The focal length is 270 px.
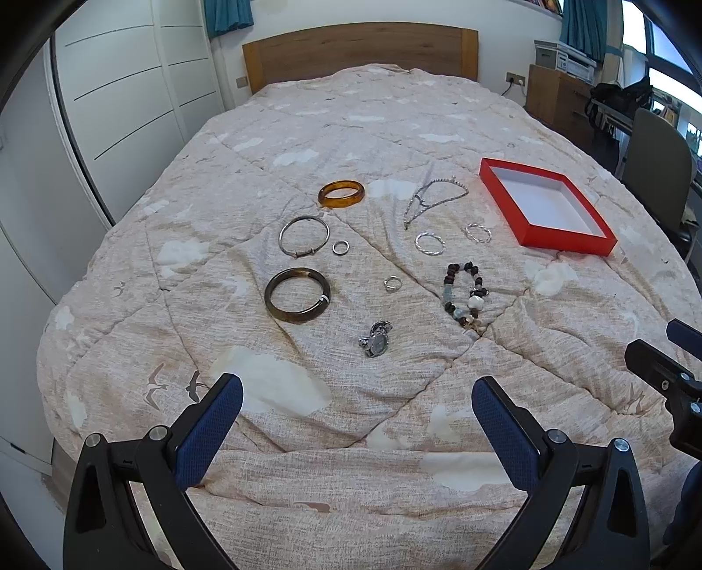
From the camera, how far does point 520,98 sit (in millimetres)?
1350

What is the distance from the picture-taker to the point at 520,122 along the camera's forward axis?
75.0 cm

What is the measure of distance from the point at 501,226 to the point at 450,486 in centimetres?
33.7

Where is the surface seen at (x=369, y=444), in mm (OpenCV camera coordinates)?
(11, 124, 208)

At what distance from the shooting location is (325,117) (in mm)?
749

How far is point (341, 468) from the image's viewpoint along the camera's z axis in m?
0.189

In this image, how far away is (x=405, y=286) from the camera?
300 millimetres

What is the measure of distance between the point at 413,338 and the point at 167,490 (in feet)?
0.810

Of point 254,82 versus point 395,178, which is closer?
point 395,178

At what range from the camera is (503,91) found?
1340 millimetres

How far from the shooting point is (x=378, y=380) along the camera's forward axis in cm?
23.4

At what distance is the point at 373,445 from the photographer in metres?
0.207

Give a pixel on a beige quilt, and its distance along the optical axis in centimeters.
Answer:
[351,131], 62.9 centimeters

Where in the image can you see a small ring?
(340,247)

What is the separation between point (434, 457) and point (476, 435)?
4.0 centimetres

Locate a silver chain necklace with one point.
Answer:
(432, 197)

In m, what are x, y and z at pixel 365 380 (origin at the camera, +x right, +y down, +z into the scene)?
(0.007, 0.072, 0.232)

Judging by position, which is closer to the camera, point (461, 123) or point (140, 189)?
point (461, 123)

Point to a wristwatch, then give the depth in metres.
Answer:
[376,342], 0.263 metres

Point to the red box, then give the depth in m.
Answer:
(566, 236), 0.288 m

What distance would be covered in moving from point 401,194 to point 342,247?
0.465ft

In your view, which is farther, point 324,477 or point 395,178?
point 395,178
